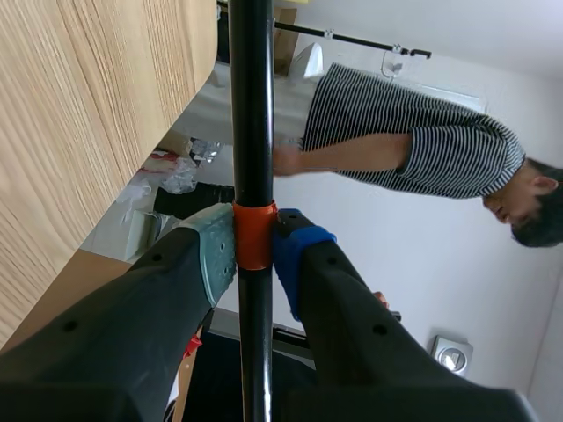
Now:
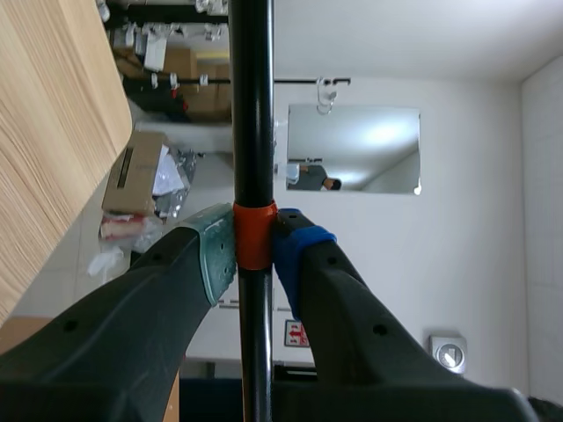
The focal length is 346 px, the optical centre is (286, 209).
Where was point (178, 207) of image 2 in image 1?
[213, 153]
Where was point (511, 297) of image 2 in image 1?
[530, 317]
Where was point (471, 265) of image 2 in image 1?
[497, 277]
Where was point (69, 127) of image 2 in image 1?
[156, 46]
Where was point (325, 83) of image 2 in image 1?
[402, 52]
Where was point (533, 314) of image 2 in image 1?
[549, 339]
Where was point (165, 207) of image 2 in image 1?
[201, 151]
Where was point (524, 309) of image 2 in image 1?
[541, 332]
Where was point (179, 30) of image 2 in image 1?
out of view
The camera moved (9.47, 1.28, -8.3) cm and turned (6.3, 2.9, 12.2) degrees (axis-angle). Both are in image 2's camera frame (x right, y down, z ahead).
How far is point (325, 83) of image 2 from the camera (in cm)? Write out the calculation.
Match in image 1: (402, 52)
Lens distortion: small
With the camera's turn undone = (402, 52) rotated by (-6.3, -2.9, -12.2) degrees = (349, 80)
Disparity in x = 349 - 325 = 24 px
Pixels from centre = 349 - 286 = 63 px
Depth = (focal length * move right - pixels from centre * move ahead) / disparity = (346 * 9.47 - 63 * (-8.3)) / 24 = (3276.62 - (-522.9)) / 24 = 3799.52 / 24 = 158.3 cm
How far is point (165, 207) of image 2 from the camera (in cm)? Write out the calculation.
Match in image 1: (201, 151)
Lens distortion: small
With the camera's turn undone = (201, 151) rotated by (-6.3, -2.9, -12.2) degrees = (177, 210)
Disparity in x = 177 - 165 = 12 px
Pixels from centre = 177 - 286 = -109 px
Depth = (focal length * move right - pixels from centre * move ahead) / disparity = (346 * 9.47 - (-109) * (-8.3)) / 12 = (3276.62 - 904.7) / 12 = 2371.92 / 12 = 197.7 cm
